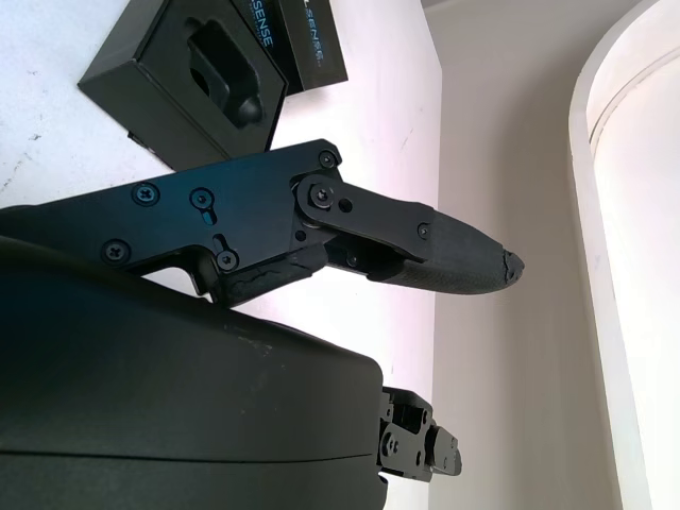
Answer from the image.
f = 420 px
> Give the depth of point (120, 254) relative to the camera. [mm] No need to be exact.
Roughly 70 mm.
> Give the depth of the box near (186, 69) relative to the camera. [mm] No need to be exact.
Roughly 191 mm.
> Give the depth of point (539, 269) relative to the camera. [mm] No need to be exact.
Roughly 678 mm.
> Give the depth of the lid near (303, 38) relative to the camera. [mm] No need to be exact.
Roughly 304 mm.
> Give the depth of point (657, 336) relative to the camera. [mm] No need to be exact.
Roughly 597 mm.
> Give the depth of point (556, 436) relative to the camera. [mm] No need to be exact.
Roughly 579 mm.
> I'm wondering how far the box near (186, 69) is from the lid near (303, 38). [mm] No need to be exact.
Roughly 141 mm.
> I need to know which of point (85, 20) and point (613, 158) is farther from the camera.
Point (613, 158).
